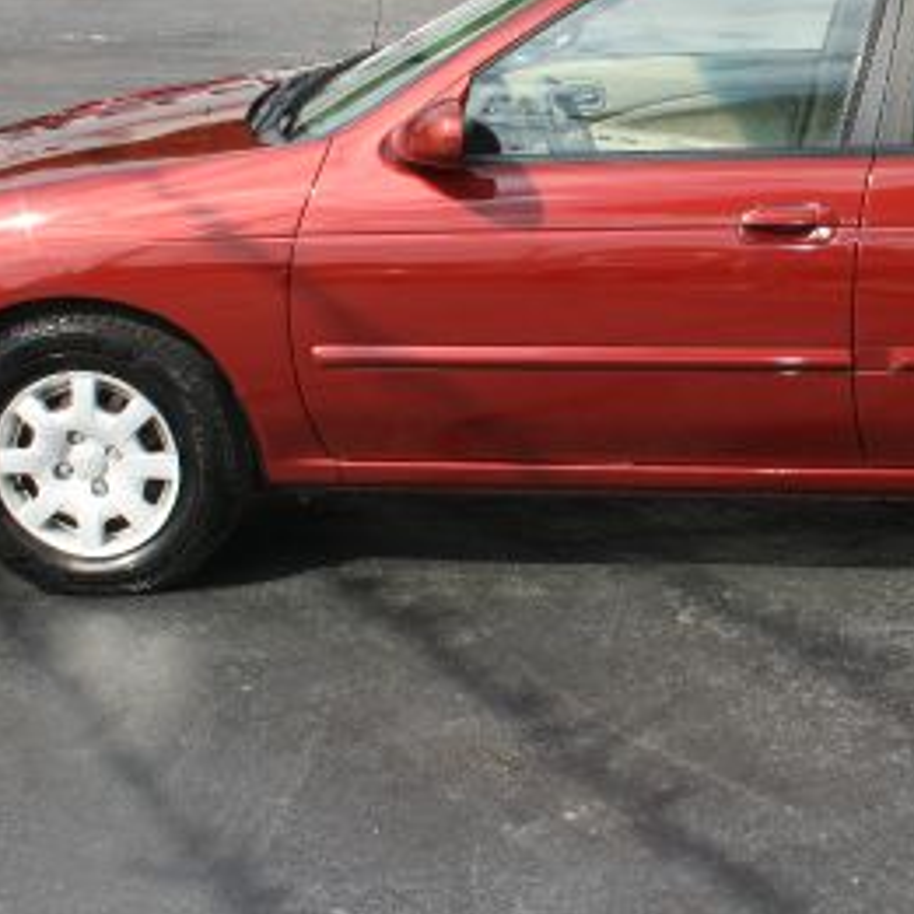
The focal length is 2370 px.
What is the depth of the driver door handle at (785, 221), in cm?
510.9
